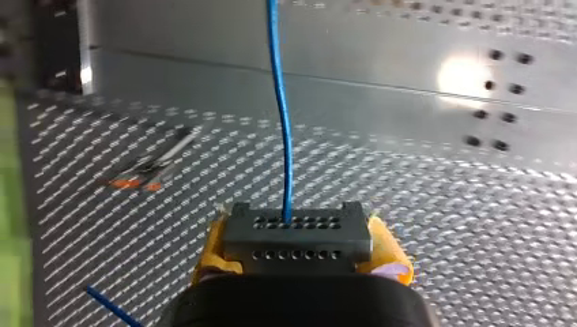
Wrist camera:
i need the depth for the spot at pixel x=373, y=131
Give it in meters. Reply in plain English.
Somewhere near 0.443 m.
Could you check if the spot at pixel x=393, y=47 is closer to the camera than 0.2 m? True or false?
False.
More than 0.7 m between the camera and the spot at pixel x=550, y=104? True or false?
False.
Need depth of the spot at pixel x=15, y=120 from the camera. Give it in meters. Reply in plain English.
Close to 0.452 m.
